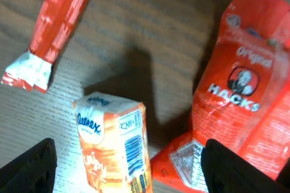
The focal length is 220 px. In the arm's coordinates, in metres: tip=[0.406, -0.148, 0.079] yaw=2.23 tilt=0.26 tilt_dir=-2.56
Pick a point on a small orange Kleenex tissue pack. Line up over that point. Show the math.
Small orange Kleenex tissue pack: pixel (115, 148)
Going straight down, the gripper lands at: (123, 118)
Offset right in the image ≈ -0.005 m
Offset up in the image ≈ -0.019 m
Image right, in the arm's axes = (cos(yaw), sin(yaw)) = (cos(2.23), sin(2.23)) = (-0.612, 0.790)
Image up, in the arm's axes = (-sin(yaw), cos(yaw)) = (-0.790, -0.612)
Move = offset right × image right + offset up × image up = -0.005 × (-0.612, 0.790) + (-0.019) × (-0.790, -0.612) = (0.018, 0.008) m
Goal = tip + move = (0.406, -0.148) + (0.018, 0.008) = (0.424, -0.140) m
Length of the move = √(0.018² + 0.008²) = 0.01970 m
Lined up before the move (within 0.02 m)? 0.01970 < 0.02, so yes
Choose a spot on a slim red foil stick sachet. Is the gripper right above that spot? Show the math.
Slim red foil stick sachet: pixel (67, 11)
Going straight down, the gripper lands at: (123, 118)
Offset right in the image ≈ -0.039 m
Offset up in the image ≈ 0.062 m
Image right, in the arm's axes = (cos(yaw), sin(yaw)) = (cos(2.23), sin(2.23)) = (-0.612, 0.790)
Image up, in the arm's axes = (-sin(yaw), cos(yaw)) = (-0.790, -0.612)
Move = offset right × image right + offset up × image up = -0.039 × (-0.612, 0.790) + 0.062 × (-0.790, -0.612) = (-0.025, -0.069) m
Goal = tip + move = (0.406, -0.148) + (-0.025, -0.069) = (0.381, -0.217) m
Length of the move = √((-0.025)² + (-0.069)²) = 0.073 m
Lined up (within 0.02 m)? 0.073 ≥ 0.02, so no
